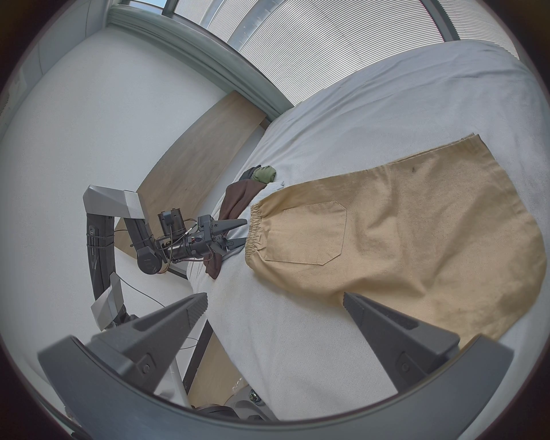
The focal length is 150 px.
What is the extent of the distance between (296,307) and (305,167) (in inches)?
14.14

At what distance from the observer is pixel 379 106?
300 millimetres

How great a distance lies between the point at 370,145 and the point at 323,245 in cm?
25.0

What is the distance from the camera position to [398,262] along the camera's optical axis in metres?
0.14

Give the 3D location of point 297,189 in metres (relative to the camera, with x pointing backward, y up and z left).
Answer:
(-0.296, 0.063, -0.047)

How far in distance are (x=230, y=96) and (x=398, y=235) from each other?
4.883 feet

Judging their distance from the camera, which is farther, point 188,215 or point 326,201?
point 188,215

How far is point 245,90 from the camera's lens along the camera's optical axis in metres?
1.00

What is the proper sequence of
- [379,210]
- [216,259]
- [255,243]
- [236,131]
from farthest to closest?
[236,131]
[216,259]
[255,243]
[379,210]

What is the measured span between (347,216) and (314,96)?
105.6 cm

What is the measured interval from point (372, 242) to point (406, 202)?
7.6cm

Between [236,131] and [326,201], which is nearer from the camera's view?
[326,201]

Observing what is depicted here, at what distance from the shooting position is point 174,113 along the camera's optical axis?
0.82 meters

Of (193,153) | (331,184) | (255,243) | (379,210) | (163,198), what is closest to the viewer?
(379,210)

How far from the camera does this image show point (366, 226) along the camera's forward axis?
0.607 ft

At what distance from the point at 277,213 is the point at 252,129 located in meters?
1.11

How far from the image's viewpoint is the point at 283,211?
0.32 meters

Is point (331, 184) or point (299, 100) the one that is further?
point (299, 100)

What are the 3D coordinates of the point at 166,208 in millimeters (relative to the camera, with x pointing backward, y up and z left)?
(-769, 71, 642)

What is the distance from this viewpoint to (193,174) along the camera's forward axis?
2.849 ft

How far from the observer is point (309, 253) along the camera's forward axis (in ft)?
0.69

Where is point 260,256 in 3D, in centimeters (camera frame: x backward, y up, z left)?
(-27.5, -6.7, 2.6)

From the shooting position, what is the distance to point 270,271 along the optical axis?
24.4 cm
